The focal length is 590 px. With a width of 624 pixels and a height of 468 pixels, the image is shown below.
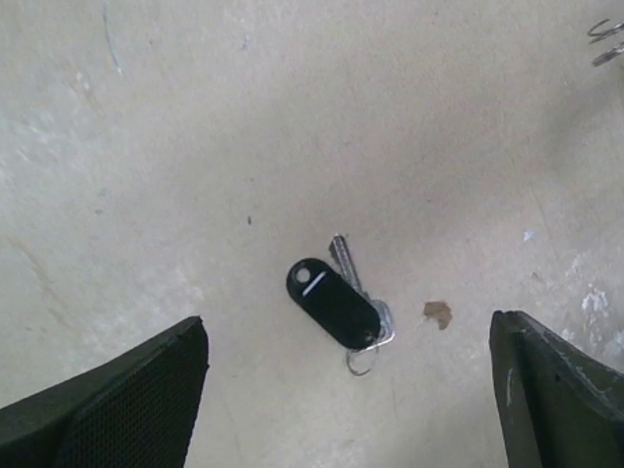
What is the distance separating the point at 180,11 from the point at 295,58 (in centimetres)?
5.4

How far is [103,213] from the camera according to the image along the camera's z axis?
26.7cm

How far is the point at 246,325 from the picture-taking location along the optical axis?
266 millimetres

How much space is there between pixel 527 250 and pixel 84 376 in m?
0.208

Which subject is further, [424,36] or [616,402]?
[424,36]

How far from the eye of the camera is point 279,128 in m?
0.264

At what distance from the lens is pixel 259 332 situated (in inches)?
10.48

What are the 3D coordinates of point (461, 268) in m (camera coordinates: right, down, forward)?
(0.069, 0.016, 0.263)

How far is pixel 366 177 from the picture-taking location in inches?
10.38

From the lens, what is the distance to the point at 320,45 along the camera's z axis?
26.3 centimetres

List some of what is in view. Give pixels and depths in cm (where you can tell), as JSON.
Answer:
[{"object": "table", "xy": [73, 95], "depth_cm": 26.7}, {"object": "keyring", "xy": [335, 303]}]

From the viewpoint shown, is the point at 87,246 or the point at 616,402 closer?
the point at 616,402

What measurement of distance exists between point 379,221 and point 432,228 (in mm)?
25

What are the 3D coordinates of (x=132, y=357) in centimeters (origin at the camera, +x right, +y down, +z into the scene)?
(-3.4, 2.3, 11.8)

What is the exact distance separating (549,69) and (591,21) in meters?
0.031

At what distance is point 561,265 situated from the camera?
26.2 cm

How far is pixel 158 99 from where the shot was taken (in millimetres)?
266
